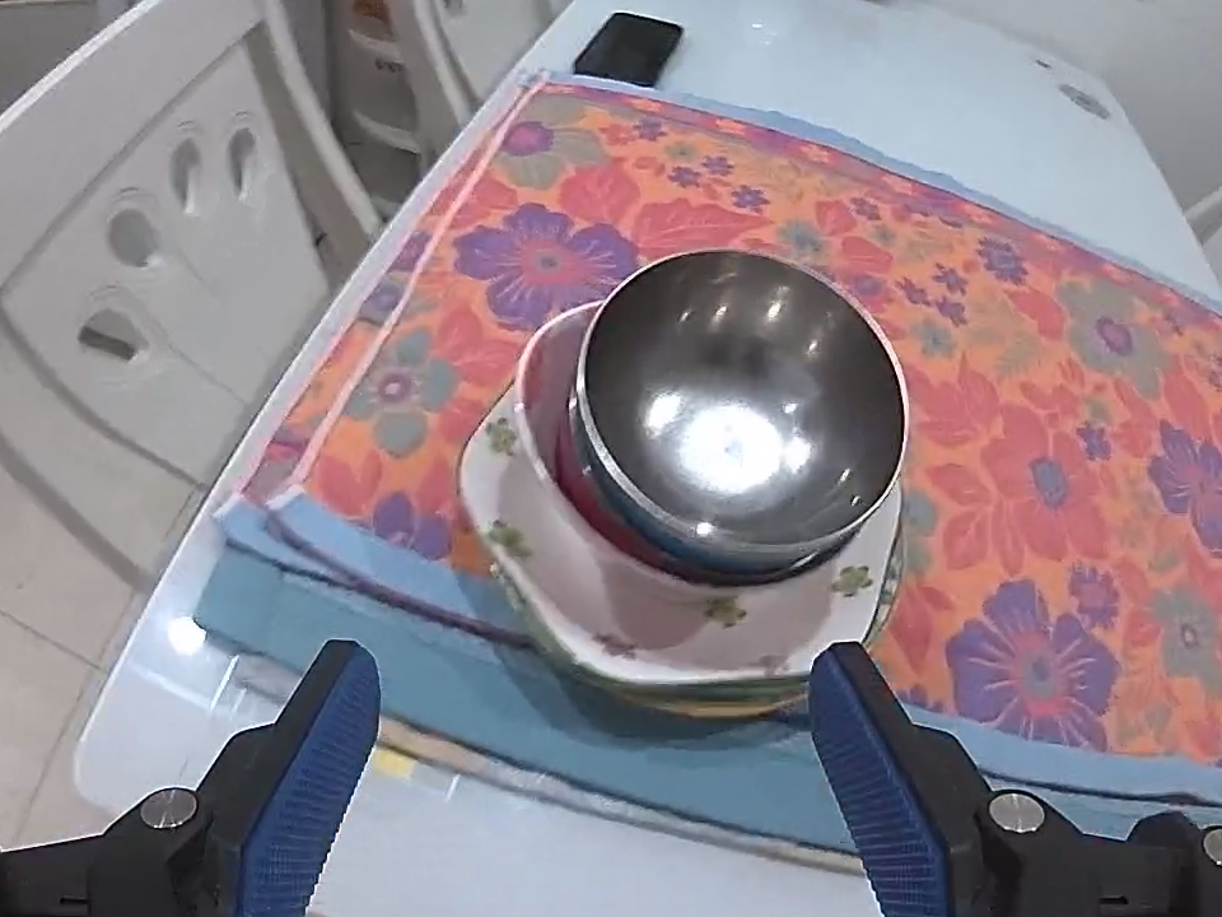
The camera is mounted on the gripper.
Next, the distance between the white floral plate near (620,620) and the blue steel bowl near (740,401). Measure in metres. Digits only.
0.098

If you measured from the camera, would the blue steel bowl near (740,401) or the orange flowered cloth near (1115,580) be closer?
blue steel bowl

Confirm or deny: the blue steel bowl near (740,401) is wider than 0.2 m. Return a boolean.
False

